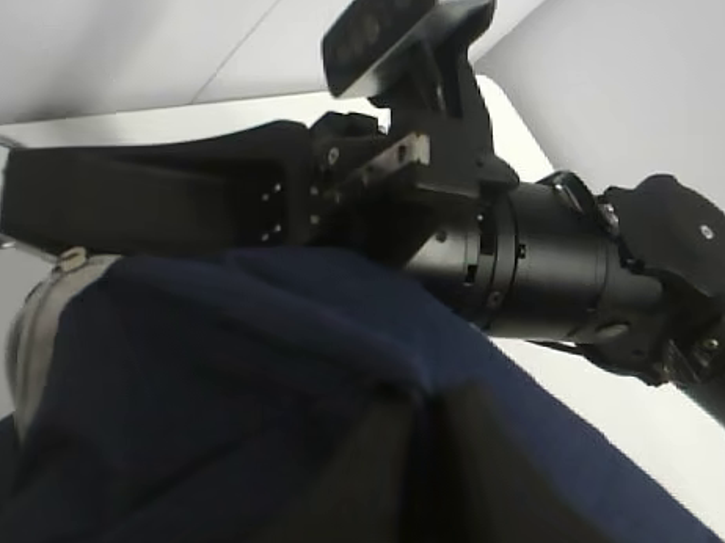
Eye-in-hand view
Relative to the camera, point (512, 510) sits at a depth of 8.1 cm.
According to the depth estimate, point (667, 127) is 72.5 cm from the camera.
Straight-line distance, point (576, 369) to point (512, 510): 55.4 cm.
